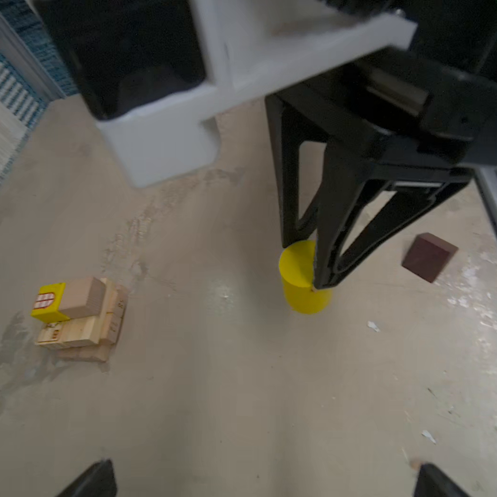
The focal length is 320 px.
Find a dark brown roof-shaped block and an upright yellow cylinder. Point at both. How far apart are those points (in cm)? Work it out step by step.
Dark brown roof-shaped block: at (428, 256), depth ≈ 26.6 cm
Upright yellow cylinder: at (303, 286), depth ≈ 17.2 cm
Offset in the image plane ≈ 11.8 cm
Depth offset = 26.6 − 17.2 = 9.4 cm
Distance = √(offset in the image plane² + depth offset²) = √(11.8² + 9.4²) = 15.1 cm
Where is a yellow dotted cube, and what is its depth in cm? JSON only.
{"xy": [47, 301], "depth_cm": 29.5}
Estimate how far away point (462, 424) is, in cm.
21.6
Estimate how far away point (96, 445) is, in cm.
28.2
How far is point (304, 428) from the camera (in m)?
0.242
